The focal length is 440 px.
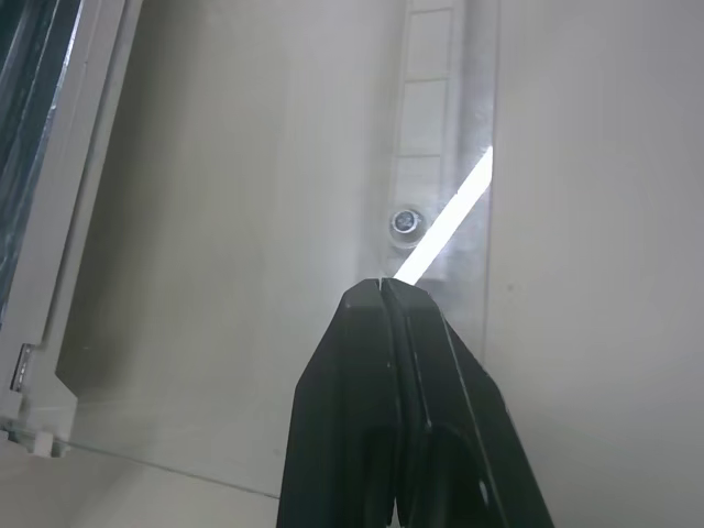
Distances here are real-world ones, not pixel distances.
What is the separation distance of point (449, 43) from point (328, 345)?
111 mm

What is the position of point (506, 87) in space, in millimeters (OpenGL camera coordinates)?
(46, 53, -128)

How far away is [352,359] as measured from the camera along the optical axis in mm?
66

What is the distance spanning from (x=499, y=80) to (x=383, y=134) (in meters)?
0.038

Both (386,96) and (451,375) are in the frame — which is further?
(386,96)

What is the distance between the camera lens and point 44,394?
0.389 feet

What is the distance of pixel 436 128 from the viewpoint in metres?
0.130

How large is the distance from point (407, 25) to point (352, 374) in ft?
0.412

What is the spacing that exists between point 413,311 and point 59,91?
12.1cm

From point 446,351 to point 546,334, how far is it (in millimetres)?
59

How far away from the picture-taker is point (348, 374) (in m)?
0.064

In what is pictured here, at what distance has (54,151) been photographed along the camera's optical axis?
0.401 ft

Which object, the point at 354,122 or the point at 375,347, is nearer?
the point at 375,347

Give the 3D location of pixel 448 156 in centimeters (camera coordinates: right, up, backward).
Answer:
(2.8, 3.2, -12.7)

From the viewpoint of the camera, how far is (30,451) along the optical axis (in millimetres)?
114

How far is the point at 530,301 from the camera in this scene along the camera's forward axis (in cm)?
11.6

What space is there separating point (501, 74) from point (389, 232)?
0.192 ft

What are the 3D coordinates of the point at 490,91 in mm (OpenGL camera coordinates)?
(41, 52, -129)

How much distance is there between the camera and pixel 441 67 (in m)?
0.135

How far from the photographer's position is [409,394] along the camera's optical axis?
0.060 meters

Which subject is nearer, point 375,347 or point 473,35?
point 375,347
